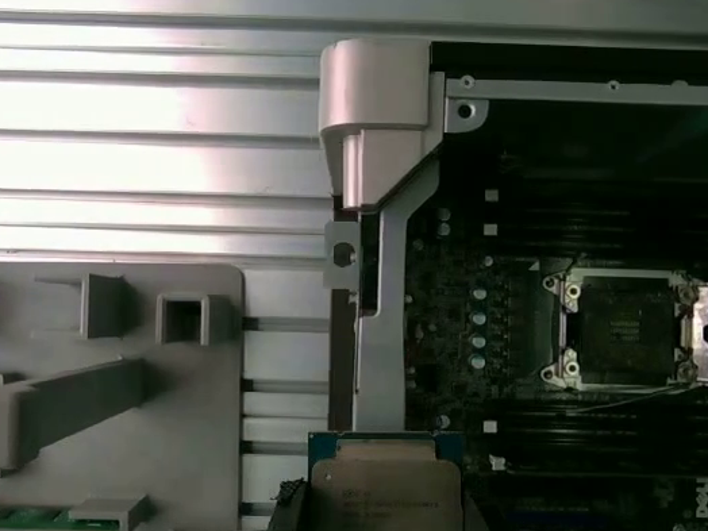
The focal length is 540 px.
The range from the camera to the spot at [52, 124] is 35.7 cm.
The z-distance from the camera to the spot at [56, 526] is 30.6 cm.
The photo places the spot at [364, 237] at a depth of 19.6 cm.
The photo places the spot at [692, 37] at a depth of 36.1 cm.
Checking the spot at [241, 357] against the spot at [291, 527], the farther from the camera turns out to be the spot at [241, 357].
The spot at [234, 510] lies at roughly 33.2 cm from the camera.
